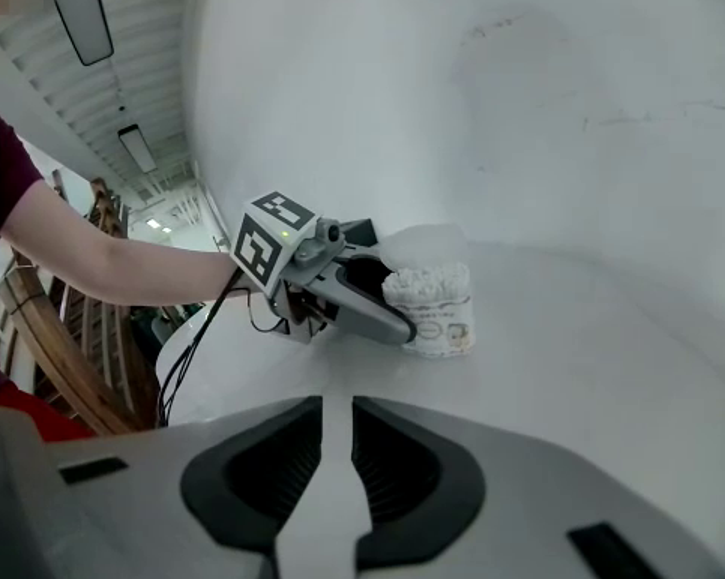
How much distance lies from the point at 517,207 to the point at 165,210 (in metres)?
5.247

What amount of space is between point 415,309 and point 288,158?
30.11 inches

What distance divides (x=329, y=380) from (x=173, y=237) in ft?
16.660

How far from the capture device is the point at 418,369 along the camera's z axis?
0.211m

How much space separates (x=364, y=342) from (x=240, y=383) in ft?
0.592

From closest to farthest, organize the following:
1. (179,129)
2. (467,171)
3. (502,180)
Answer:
(502,180) → (467,171) → (179,129)

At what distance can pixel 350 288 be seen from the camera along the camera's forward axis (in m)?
0.198

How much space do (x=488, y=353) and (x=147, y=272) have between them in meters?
0.382

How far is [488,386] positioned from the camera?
0.561 ft

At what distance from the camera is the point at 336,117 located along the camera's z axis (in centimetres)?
45.2

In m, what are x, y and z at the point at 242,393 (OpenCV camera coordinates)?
(-0.152, 0.137, 0.253)

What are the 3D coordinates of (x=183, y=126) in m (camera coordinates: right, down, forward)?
(-2.350, -2.221, 2.062)

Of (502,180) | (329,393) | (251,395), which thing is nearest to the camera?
(329,393)

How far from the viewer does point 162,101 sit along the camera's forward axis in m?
1.403

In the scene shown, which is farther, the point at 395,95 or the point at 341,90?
the point at 341,90

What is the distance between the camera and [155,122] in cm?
161.9

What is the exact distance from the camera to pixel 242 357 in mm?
327

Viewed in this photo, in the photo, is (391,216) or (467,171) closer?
(467,171)

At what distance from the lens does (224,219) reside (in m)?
2.570

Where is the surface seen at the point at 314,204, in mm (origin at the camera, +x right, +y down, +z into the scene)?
(-164, -298, 746)

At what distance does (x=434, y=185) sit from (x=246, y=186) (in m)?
1.259

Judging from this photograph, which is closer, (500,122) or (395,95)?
(500,122)

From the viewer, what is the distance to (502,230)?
0.344 metres
